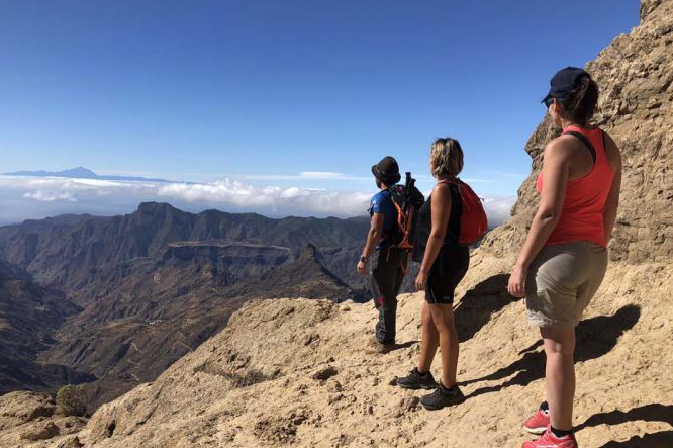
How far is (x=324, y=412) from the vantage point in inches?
282

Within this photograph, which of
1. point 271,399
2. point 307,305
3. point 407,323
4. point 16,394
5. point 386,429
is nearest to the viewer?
point 386,429

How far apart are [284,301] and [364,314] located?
3.55 metres

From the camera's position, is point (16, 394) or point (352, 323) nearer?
point (352, 323)

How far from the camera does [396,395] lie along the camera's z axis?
6866 millimetres

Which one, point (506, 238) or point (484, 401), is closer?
point (484, 401)

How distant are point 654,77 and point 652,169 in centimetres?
181

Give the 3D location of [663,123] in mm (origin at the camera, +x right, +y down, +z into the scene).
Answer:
(5739, -1754, 8205)

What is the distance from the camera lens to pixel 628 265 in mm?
7916

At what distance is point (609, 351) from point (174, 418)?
9795 mm

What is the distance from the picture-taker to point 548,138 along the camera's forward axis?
11136 mm

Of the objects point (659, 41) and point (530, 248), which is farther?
point (659, 41)

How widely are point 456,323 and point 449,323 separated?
3.47 m

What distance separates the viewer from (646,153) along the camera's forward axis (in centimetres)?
826

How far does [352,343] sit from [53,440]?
949cm

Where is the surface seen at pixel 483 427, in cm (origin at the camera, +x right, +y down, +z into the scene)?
(174, 240, 544)

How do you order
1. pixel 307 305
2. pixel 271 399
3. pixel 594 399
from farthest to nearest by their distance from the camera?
1. pixel 307 305
2. pixel 271 399
3. pixel 594 399

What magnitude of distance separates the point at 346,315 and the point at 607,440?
9.67m

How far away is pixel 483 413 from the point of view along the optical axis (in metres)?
5.72

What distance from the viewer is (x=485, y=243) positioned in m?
12.9

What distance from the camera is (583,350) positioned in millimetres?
6465

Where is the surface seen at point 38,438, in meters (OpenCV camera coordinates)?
(-9.17, 6.60, 13.92)

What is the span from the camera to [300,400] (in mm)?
7759
